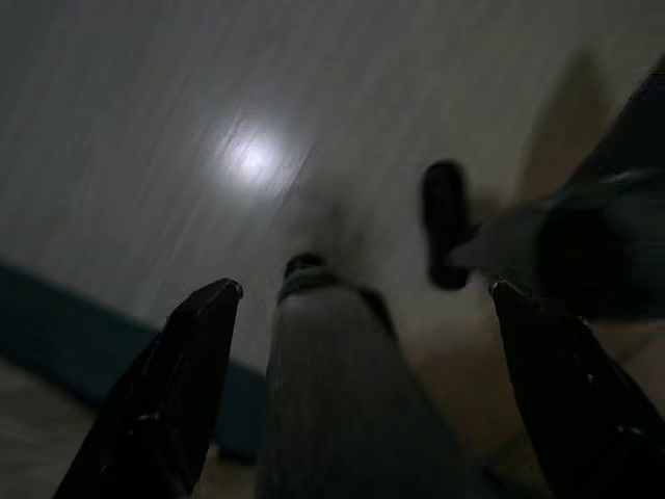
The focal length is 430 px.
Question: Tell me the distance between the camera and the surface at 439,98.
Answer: 23.9in.

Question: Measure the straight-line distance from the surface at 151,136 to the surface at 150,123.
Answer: 0.7in.

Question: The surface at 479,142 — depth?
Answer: 24.5in.

